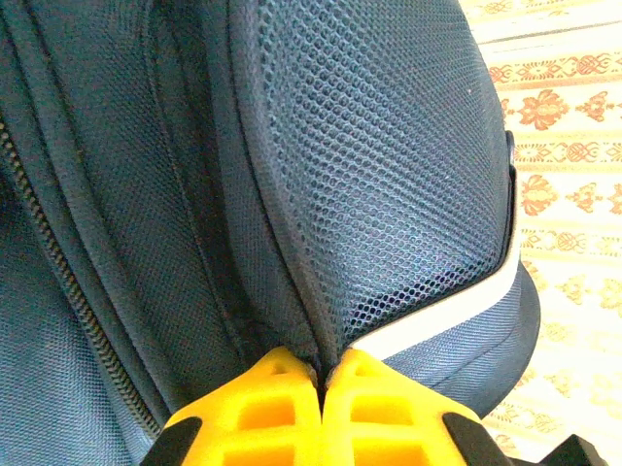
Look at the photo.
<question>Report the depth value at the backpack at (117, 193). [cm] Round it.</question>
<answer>Roughly 9 cm.</answer>
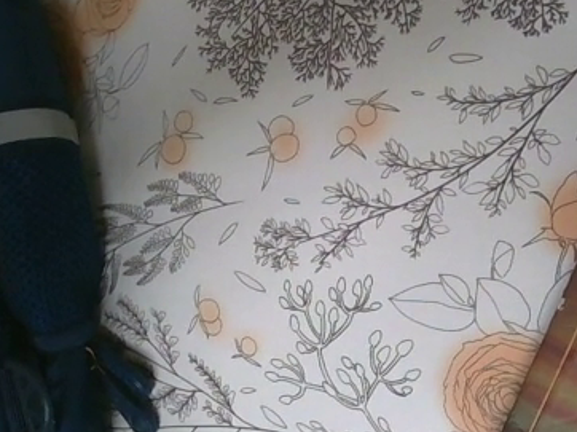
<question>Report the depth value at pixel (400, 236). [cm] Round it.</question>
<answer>Roughly 19 cm.</answer>
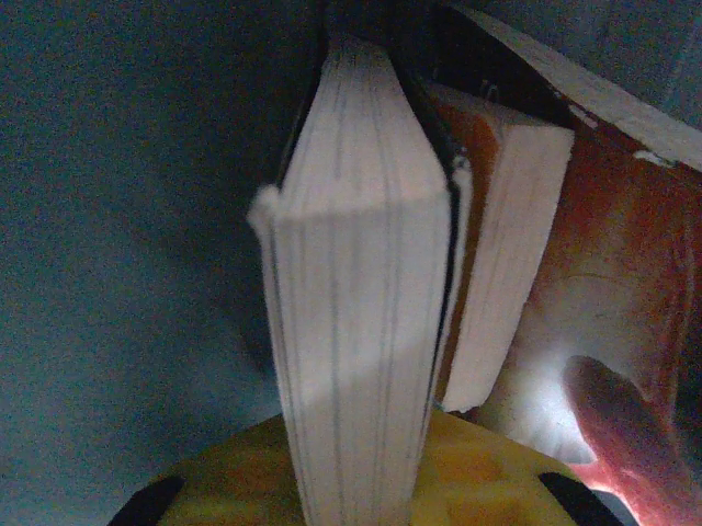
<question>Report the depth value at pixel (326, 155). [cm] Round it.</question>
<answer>Roughly 5 cm.</answer>
